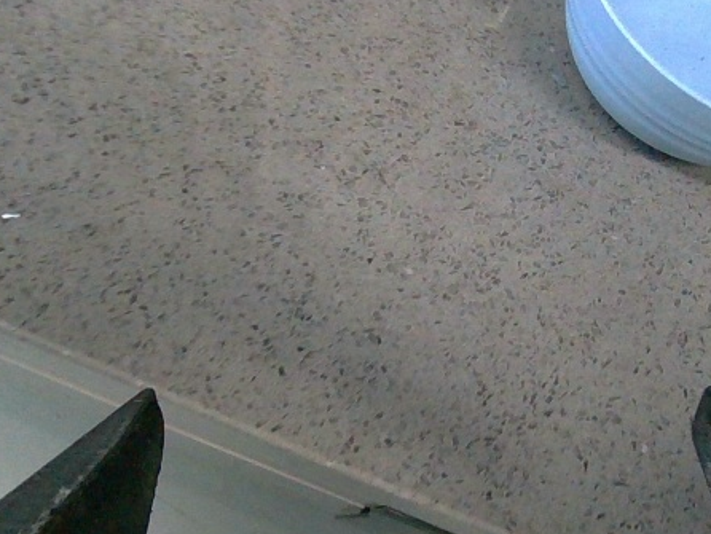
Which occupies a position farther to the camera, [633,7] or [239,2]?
[633,7]

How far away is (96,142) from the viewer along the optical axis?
22.5 centimetres

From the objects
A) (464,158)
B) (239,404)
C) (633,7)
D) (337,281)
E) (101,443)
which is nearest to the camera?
(101,443)

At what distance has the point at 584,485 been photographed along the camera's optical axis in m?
0.201

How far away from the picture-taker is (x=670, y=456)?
0.208 m

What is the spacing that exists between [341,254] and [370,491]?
7.9 centimetres

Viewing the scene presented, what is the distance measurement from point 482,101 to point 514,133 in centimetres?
1.9

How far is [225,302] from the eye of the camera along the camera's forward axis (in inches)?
8.18

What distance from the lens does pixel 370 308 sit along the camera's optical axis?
0.704 ft

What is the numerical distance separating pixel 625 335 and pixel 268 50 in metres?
0.173

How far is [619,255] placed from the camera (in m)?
0.237

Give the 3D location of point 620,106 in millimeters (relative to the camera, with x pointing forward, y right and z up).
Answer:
(226, 95, 58)

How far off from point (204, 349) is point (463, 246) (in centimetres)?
9.7

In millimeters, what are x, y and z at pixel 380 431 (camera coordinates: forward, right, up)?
(199, 8, -51)

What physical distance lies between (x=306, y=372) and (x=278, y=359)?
0.010m

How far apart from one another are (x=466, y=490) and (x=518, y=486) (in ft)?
0.057

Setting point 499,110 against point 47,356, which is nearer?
point 47,356

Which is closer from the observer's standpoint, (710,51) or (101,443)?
(101,443)

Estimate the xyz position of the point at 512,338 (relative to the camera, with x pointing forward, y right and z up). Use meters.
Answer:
(0.217, 0.054, -0.025)

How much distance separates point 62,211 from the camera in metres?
0.213

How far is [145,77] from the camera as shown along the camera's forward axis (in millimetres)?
239

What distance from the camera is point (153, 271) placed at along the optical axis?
0.683 feet

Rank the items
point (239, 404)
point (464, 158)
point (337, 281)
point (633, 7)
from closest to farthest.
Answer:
point (239, 404)
point (337, 281)
point (464, 158)
point (633, 7)
